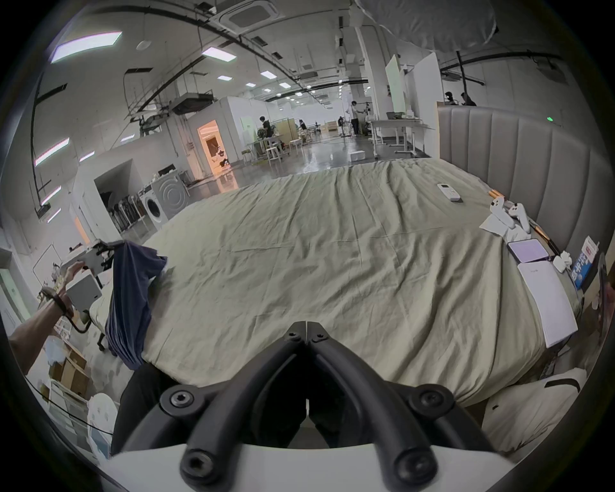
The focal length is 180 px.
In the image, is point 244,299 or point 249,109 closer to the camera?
point 244,299

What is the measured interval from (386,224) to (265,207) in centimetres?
49.0

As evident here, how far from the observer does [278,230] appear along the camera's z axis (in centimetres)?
55.6

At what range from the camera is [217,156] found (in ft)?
21.416

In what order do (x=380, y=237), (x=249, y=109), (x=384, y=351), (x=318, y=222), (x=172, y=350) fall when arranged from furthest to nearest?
(x=249, y=109) > (x=318, y=222) > (x=380, y=237) > (x=172, y=350) > (x=384, y=351)

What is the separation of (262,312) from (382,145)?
199.78 inches

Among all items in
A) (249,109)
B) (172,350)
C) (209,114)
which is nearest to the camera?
(172,350)

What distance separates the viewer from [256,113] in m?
6.313

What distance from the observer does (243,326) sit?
11.96 inches

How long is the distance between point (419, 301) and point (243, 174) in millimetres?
5409

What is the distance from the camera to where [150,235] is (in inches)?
105.55

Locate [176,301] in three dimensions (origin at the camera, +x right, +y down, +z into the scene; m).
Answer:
(-0.349, 0.149, 0.389)

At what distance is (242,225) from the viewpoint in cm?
64.6

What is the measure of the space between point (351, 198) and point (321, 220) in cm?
17.1

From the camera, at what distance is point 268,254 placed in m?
0.465

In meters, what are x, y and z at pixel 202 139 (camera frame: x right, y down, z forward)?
(-4.455, -4.516, 5.976)

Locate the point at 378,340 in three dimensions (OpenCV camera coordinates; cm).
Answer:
(10.6, 14.1, 23.5)

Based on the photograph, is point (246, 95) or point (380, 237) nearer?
point (380, 237)

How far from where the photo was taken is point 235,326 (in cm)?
30.7

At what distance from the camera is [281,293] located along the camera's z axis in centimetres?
35.3

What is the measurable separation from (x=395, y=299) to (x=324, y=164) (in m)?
3.606

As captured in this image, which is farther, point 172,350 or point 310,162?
point 310,162

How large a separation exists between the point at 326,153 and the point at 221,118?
480.2 cm
